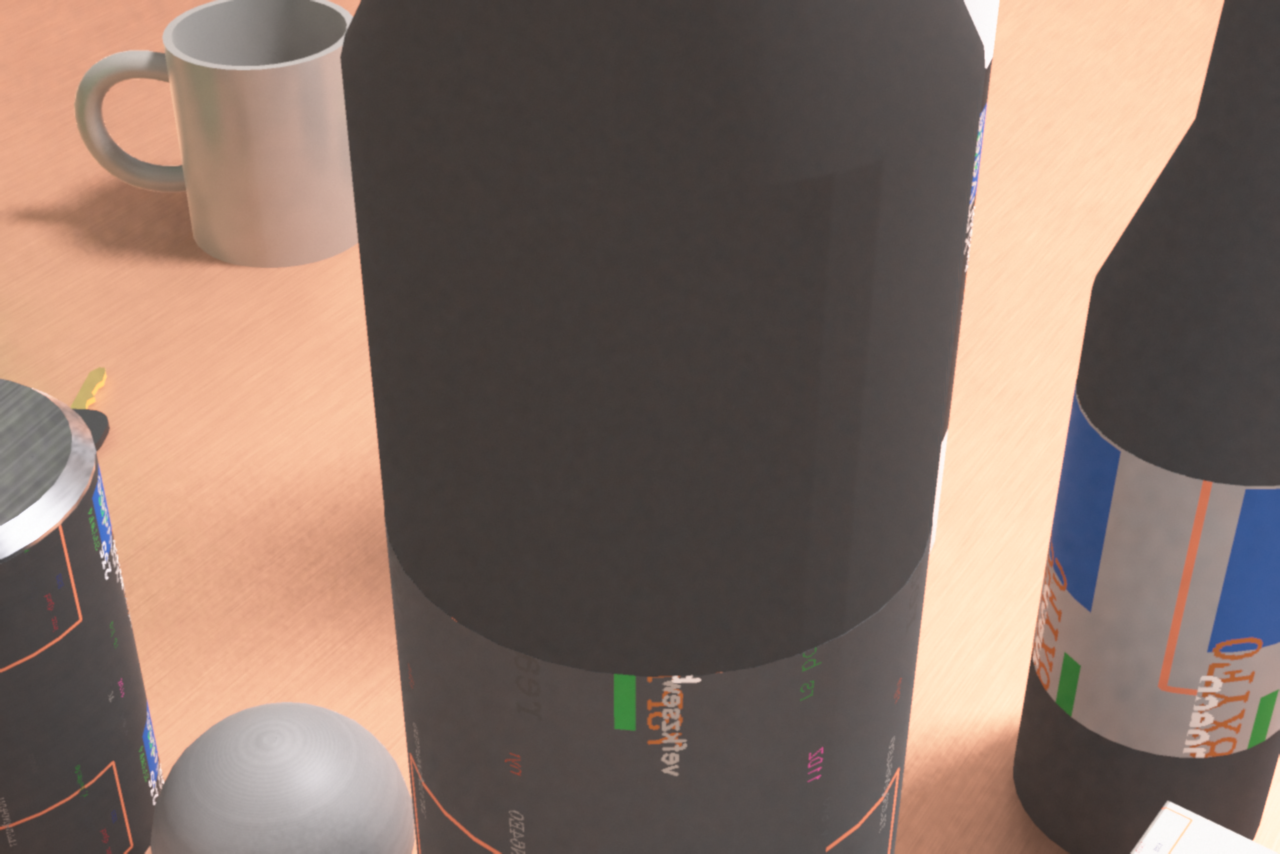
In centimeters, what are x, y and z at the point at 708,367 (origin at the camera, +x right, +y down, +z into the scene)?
(0.9, -0.7, 23.5)

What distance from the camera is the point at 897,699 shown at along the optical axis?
0.297m

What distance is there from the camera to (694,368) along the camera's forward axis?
0.235 meters

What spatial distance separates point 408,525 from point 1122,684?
19.5 cm

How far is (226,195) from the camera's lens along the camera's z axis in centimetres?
65.0

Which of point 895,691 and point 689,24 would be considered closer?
point 689,24

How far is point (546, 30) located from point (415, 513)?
81 mm

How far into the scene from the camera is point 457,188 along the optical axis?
22.9 centimetres

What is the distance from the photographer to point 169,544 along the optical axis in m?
0.536

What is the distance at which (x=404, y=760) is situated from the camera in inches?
18.33

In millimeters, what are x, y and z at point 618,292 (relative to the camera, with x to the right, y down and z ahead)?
(-3, -17, 229)

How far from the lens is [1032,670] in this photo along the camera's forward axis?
1.439 feet

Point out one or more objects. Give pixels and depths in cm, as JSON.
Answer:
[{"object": "mug", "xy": [245, 128], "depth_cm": 63.3}]

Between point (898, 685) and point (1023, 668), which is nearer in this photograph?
point (898, 685)

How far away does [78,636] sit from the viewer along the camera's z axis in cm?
38.9

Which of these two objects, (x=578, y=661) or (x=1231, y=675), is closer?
(x=578, y=661)

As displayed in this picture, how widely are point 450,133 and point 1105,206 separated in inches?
20.40

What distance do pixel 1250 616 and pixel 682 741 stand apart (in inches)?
6.61
